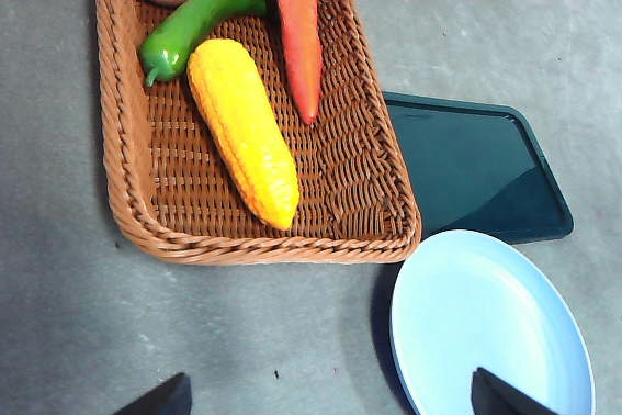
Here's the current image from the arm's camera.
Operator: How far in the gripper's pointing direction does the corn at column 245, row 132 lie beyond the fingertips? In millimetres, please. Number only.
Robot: 219
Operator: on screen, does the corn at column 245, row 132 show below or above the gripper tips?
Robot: Above
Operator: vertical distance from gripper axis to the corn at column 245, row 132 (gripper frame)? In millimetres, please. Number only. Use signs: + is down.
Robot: -39
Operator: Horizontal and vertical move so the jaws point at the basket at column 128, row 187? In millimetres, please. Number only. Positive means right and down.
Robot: -104, -19
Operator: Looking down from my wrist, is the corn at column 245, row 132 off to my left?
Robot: Yes
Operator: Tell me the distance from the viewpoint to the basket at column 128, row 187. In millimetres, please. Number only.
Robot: 253
